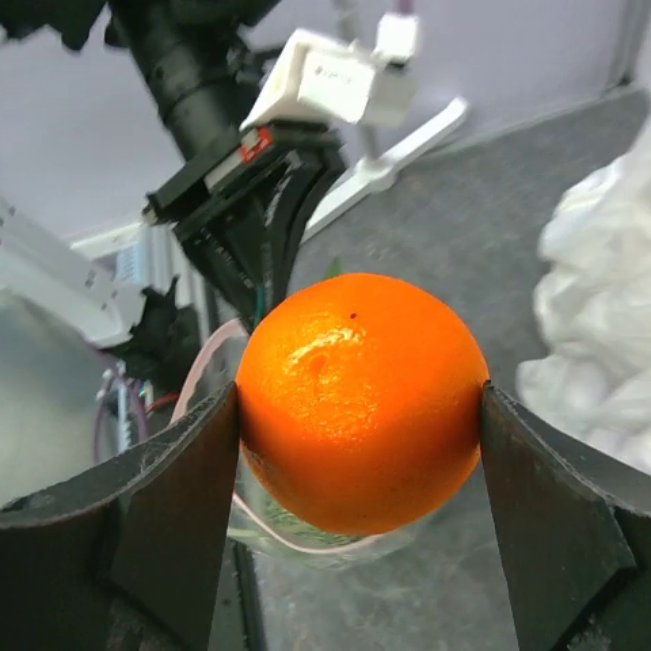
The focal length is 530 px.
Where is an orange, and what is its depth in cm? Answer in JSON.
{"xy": [361, 379], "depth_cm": 12.7}
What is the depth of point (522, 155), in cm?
78.6
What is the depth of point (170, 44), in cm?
27.4
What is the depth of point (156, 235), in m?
0.826
